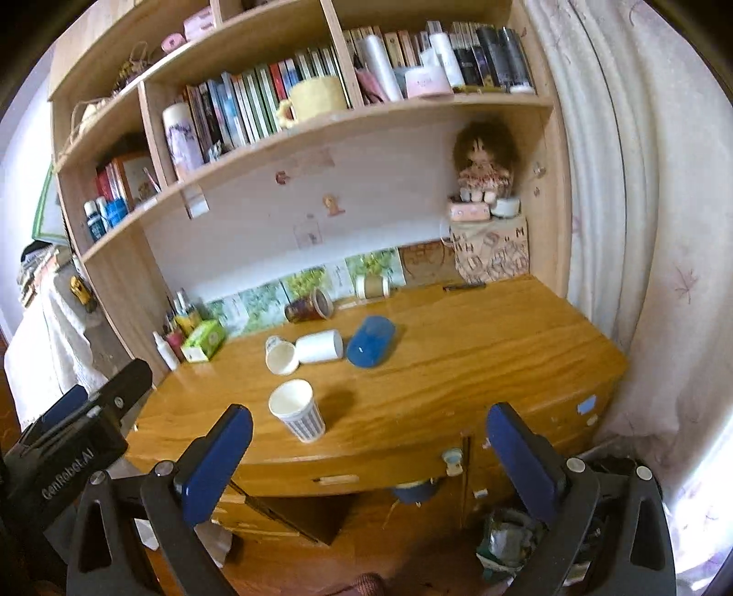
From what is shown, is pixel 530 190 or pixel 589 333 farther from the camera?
pixel 530 190

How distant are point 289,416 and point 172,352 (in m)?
0.606

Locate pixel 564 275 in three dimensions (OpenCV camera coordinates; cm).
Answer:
(43.2, -10.7, 52.2)

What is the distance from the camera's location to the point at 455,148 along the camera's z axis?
0.615 meters

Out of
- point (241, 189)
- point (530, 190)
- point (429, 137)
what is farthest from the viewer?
point (241, 189)

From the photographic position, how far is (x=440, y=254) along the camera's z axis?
2.567 feet

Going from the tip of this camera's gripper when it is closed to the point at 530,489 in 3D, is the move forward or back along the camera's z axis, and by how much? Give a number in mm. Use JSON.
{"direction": "back", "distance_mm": 59}

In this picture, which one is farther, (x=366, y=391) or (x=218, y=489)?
(x=366, y=391)

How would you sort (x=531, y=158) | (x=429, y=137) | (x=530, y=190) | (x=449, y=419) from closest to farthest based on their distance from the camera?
1. (x=449, y=419)
2. (x=531, y=158)
3. (x=530, y=190)
4. (x=429, y=137)

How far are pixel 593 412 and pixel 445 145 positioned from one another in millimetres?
710

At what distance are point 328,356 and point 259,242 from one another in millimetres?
423

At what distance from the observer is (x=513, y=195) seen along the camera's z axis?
0.610 meters

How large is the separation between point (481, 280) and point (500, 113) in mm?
453

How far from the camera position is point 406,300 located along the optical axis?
0.711m

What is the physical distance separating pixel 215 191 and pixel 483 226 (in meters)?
0.718

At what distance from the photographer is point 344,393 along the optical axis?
48.9 centimetres

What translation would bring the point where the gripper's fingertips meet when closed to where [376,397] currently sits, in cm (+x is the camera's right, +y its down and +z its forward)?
(0.8, 8.7, 33.5)

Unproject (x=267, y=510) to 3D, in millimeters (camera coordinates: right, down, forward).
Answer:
(-264, 476, 572)

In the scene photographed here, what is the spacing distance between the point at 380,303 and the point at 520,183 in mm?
480

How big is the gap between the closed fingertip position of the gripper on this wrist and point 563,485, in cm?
9.0

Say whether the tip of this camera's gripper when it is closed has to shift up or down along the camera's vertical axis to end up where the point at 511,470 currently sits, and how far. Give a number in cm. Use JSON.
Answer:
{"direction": "down", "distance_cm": 1.8}

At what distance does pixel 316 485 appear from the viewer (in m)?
0.462

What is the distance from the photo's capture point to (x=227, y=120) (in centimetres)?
43.2

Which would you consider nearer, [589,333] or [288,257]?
[589,333]

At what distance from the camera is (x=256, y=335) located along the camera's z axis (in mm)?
754

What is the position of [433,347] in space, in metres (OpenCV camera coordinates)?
(0.120, 0.047, 0.533)

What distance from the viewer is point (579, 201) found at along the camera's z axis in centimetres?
40.4
